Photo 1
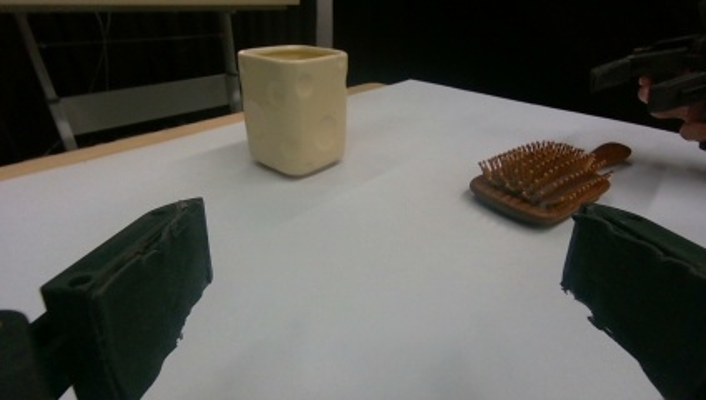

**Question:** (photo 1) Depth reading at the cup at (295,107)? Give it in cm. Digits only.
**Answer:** 31.5

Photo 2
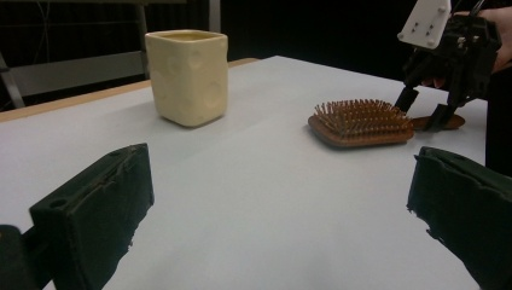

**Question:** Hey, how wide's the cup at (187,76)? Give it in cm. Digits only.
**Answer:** 9.9

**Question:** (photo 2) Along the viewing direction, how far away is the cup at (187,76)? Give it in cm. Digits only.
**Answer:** 30.7

